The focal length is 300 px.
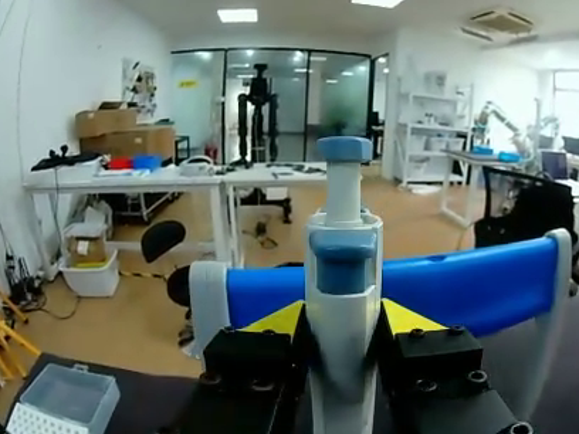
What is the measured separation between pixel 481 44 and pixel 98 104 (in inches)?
230.99

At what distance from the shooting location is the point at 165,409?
321 mm

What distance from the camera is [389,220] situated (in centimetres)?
307.3

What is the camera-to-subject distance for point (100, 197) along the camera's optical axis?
8.635 ft

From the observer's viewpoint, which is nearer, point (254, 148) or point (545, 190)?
point (545, 190)

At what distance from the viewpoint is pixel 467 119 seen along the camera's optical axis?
4.10 meters

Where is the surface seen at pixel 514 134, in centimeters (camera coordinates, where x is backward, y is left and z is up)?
(-205.6, -197.8, 71.6)

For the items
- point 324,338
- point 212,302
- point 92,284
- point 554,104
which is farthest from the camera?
point 554,104

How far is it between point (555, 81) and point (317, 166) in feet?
18.91

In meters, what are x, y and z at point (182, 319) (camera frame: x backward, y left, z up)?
(-1.619, 0.640, -0.602)

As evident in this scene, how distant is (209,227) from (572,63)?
607.6 cm

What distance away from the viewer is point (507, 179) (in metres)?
0.99

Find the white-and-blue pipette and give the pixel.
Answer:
[341,247]

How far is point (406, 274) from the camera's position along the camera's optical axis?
17.4cm

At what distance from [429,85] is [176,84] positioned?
456.8cm

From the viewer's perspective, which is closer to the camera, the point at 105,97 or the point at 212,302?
the point at 212,302

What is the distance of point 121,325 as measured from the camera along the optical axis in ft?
4.91

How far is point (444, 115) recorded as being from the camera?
4126 millimetres
